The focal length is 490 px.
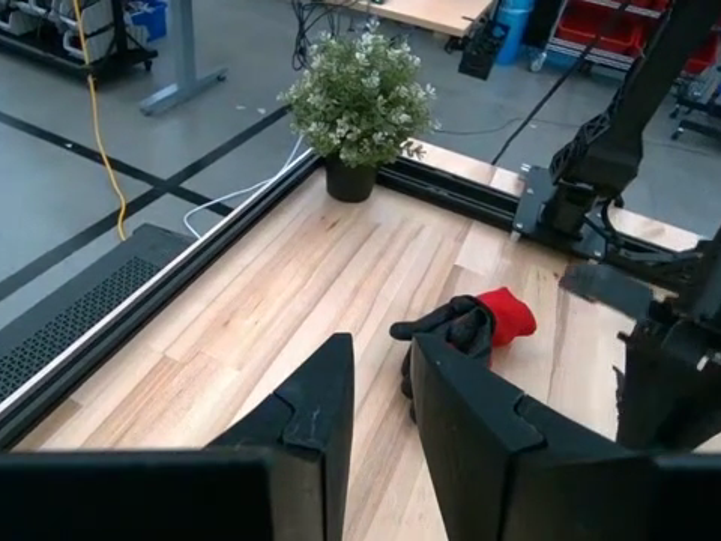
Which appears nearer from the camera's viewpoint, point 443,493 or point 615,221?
point 443,493

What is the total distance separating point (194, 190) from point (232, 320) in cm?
177.3

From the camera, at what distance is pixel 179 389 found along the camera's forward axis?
42.9 centimetres

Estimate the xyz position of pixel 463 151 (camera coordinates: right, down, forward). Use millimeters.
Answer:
(576, -673, 2773)

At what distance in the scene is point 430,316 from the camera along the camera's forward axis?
1.621ft

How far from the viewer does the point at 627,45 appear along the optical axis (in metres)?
3.832

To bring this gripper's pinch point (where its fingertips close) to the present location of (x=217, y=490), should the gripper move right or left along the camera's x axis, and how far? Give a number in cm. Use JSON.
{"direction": "left", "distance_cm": 1.6}

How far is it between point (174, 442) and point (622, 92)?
58.6 cm

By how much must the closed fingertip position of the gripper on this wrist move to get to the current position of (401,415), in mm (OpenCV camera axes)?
(32, 114, 340)

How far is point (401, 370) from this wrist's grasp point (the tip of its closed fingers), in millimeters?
386

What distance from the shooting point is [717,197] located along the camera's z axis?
285.7 centimetres

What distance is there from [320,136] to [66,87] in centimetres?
272.4

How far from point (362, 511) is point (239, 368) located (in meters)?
0.171

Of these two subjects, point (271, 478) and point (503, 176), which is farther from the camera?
point (503, 176)

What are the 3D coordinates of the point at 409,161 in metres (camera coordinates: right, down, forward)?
(0.075, -0.171, 0.768)

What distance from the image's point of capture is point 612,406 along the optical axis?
498mm

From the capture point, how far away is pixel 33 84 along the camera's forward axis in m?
2.574

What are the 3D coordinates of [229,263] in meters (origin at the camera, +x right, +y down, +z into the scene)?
(-0.154, -0.008, 0.564)

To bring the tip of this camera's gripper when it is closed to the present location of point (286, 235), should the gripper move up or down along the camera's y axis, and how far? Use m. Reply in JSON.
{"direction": "up", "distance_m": 0.065}

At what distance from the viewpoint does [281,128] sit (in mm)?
2670

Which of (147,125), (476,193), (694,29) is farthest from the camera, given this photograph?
(147,125)

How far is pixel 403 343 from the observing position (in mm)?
515

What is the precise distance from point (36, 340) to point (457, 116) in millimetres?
2893

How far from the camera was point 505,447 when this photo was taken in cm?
6.0

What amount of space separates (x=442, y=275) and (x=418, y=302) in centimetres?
6.3

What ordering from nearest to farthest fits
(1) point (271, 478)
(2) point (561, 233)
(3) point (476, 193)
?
(1) point (271, 478) < (2) point (561, 233) < (3) point (476, 193)

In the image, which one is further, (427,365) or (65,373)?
(65,373)
